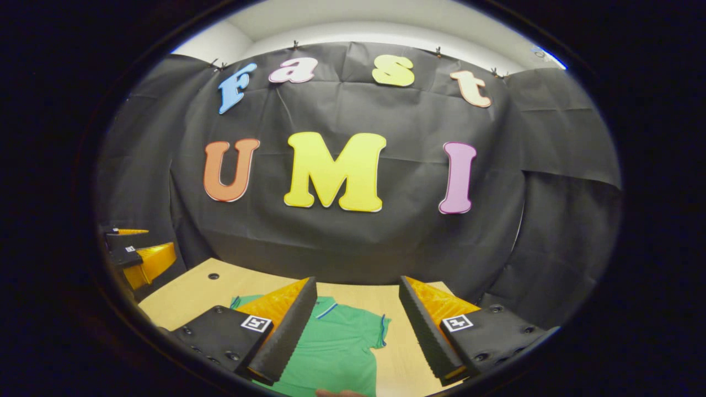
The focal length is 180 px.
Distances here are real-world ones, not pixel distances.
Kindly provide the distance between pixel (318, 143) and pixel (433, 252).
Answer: 65.3 cm
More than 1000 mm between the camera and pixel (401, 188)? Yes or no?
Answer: No
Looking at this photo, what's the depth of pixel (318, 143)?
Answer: 61.0 cm
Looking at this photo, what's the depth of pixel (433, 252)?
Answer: 63.6 cm
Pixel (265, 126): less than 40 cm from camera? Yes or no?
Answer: No
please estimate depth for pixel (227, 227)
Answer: 60.1 cm
